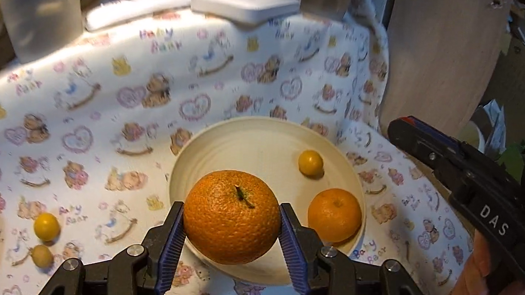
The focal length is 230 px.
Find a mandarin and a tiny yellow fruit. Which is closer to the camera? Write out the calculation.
Mandarin: pixel (231, 211), depth ≈ 9.0 cm
Tiny yellow fruit: pixel (309, 160), depth ≈ 23.1 cm
Comparison: 9.0 < 23.1
Answer: mandarin
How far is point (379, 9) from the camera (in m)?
0.261
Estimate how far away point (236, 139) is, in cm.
26.3
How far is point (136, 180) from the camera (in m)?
0.229
